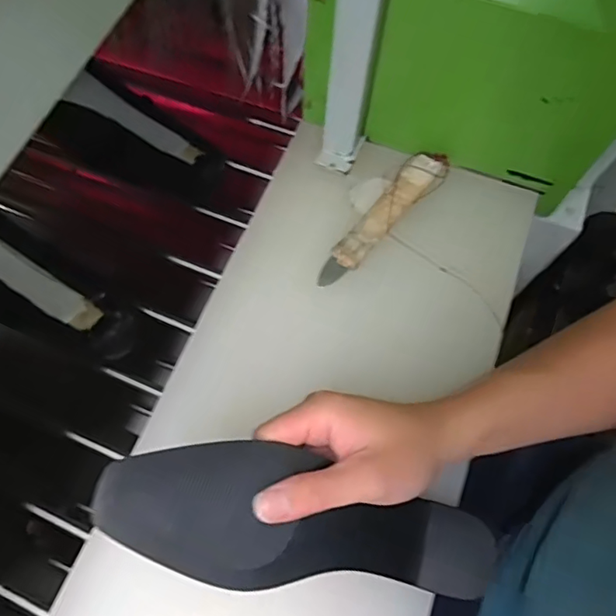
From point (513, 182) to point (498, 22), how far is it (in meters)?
0.17

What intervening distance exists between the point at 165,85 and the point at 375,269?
286mm

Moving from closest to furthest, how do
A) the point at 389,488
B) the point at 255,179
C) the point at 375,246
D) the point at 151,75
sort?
the point at 389,488 → the point at 375,246 → the point at 151,75 → the point at 255,179

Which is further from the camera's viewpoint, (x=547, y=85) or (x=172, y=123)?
(x=172, y=123)

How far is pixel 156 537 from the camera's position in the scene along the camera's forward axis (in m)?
0.31

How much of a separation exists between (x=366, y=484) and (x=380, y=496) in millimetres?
14

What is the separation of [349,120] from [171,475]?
13.46 inches

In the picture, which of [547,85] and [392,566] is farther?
[547,85]

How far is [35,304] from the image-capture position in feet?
1.51

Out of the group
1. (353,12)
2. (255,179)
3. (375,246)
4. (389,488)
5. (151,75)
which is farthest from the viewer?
(255,179)

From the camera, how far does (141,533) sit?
309 millimetres

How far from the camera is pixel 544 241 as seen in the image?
1.862 feet

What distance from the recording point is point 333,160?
0.52 metres

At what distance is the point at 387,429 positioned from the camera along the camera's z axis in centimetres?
34.9

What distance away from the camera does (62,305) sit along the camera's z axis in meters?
0.46

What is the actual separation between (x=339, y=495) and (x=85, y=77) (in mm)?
464

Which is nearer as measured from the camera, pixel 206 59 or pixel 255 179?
pixel 206 59

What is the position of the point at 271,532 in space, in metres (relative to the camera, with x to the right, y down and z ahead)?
(-0.023, 0.136, 0.332)

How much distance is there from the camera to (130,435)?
0.71 m

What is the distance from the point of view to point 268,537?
0.33 m

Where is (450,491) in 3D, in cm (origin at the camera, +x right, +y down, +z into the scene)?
(10.0, 13.0, 39.7)

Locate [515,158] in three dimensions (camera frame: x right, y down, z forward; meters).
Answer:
(0.183, -0.133, 0.491)

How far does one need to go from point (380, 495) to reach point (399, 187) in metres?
0.28
